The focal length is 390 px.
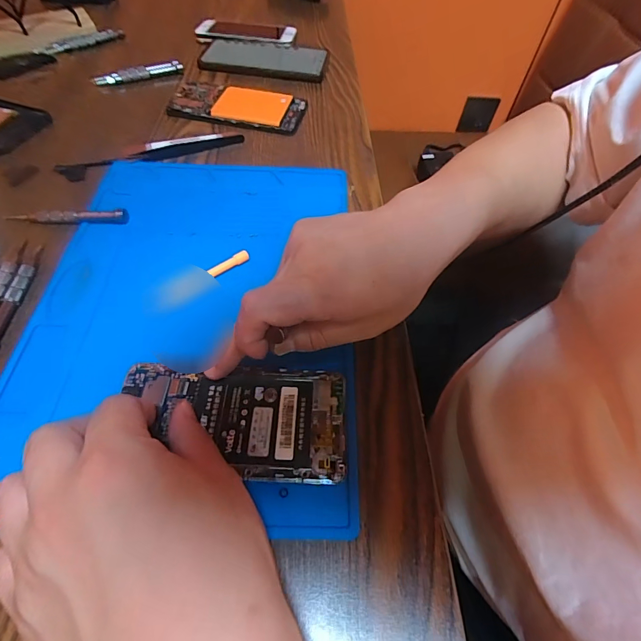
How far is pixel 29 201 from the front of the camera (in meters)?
0.349

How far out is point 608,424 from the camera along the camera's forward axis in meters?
0.252

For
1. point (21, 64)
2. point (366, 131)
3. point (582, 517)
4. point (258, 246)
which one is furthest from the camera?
point (21, 64)

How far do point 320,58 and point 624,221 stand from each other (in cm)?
43.0

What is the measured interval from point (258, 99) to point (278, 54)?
0.141 m

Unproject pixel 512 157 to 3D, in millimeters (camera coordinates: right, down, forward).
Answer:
(151, -128, 305)

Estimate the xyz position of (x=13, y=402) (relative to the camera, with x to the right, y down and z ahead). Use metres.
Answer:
(-0.193, 0.052, 0.245)

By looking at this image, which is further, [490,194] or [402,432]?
[490,194]

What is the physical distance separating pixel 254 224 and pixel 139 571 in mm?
273

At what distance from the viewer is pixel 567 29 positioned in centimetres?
74.8

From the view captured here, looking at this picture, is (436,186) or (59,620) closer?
(59,620)

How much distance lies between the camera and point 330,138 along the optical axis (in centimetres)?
43.1

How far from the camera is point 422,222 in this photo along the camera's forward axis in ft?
0.816

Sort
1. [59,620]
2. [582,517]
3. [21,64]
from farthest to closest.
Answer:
[21,64] → [582,517] → [59,620]

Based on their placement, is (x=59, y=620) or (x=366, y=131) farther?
(x=366, y=131)

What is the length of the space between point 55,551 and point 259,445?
0.355 feet

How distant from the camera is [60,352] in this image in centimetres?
26.8

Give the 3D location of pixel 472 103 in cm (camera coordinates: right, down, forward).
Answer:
(38.0, -54.0, 97.1)

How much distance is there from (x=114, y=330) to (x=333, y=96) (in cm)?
38.4

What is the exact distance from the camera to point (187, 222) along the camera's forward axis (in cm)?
34.2

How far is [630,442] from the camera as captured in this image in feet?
0.789

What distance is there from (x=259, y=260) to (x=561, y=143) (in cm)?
26.6

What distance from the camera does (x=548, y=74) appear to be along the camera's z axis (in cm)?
81.7
